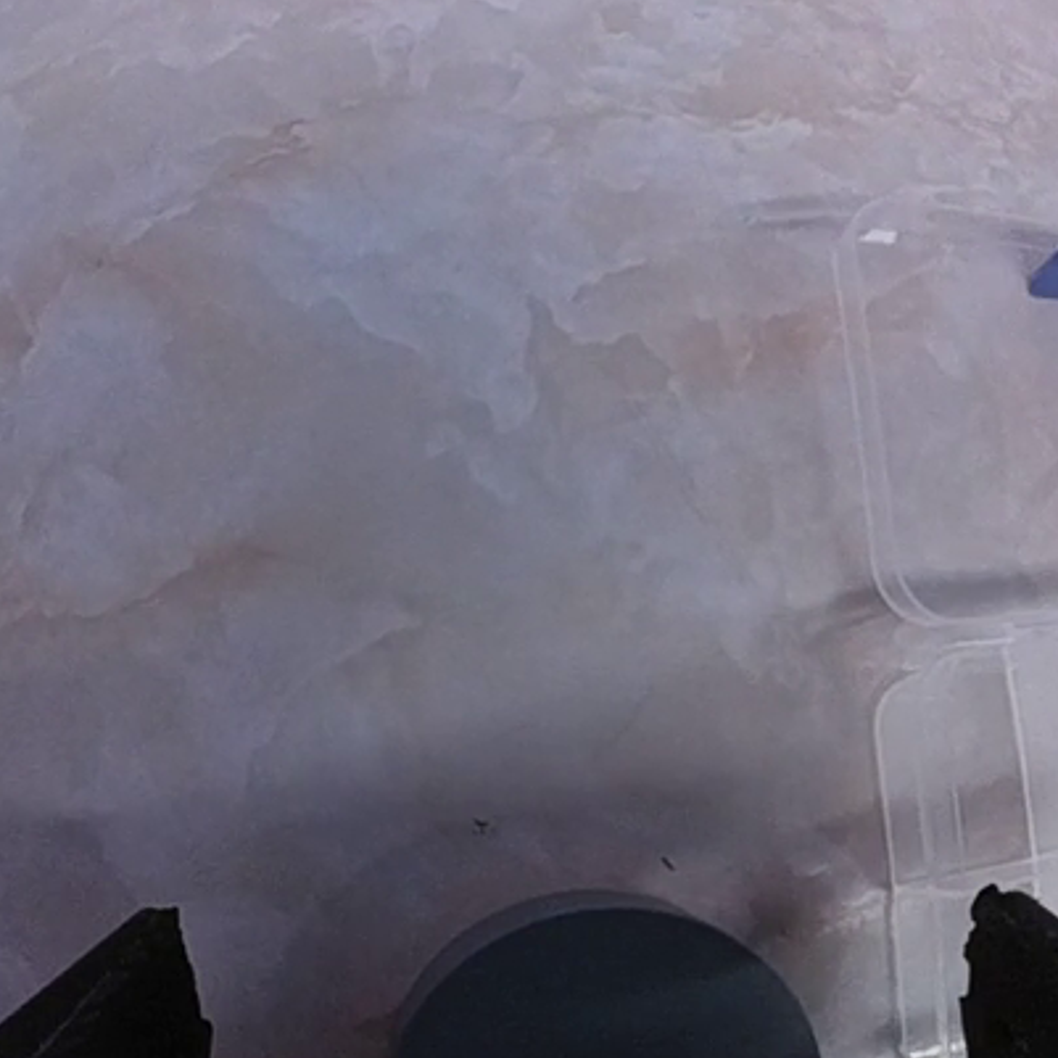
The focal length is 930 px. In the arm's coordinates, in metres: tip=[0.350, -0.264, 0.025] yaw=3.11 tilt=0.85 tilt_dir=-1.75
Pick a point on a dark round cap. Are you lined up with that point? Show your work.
Dark round cap: at (610, 1014)
Where the gripper would land if lowered vertically: (581, 964)
Error right in the picture ~ 0.002 m
Error up in the picture ~ -0.005 m
Picture right, in the arm's axes = (cos(yaw), sin(yaw)) = (cos(3.11), sin(3.11)) = (-1.000, 0.032)
Picture up, in the arm's axes = (-sin(yaw), cos(yaw)) = (-0.032, -1.000)
Move = error right * picture right + error up * picture up = 0.002 * (-1.000, 0.032) + (-0.005) * (-0.032, -1.000) = (-0.002, 0.005) m
New position = tip + move = (0.350, -0.264) + (-0.002, 0.005) = (0.348, -0.259) m
Length of the move = sqrt((-0.002)**2 + 0.005**2) = 0.005 m
Lined up (within 0.02 m)? 0.005 < 0.02, so yes
